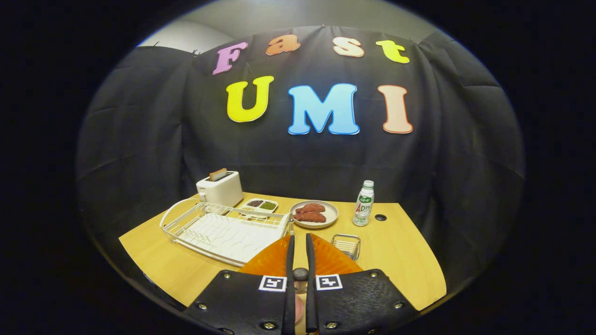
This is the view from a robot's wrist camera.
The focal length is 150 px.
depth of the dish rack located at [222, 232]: 0.46 m
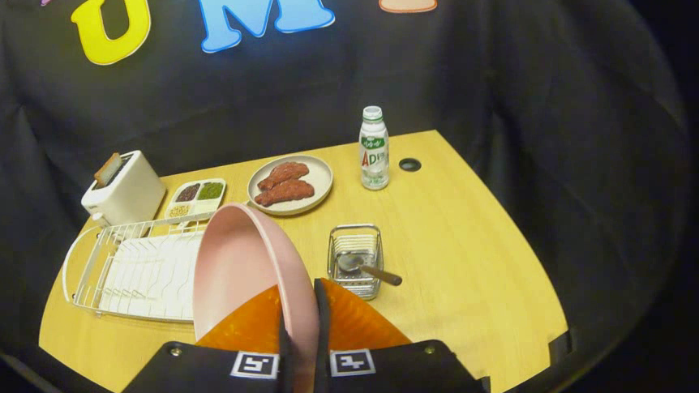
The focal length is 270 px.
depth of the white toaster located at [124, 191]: 0.44 m
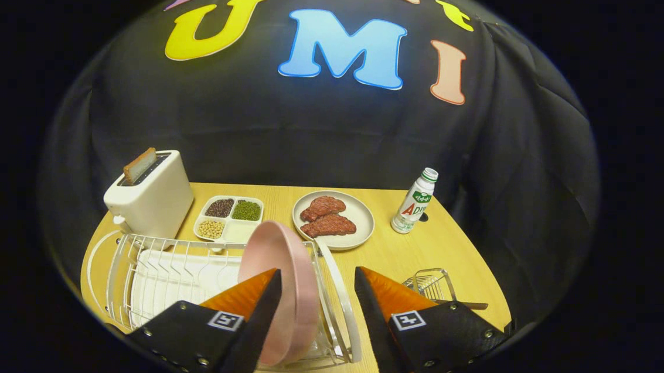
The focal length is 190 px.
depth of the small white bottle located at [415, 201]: 0.41 m
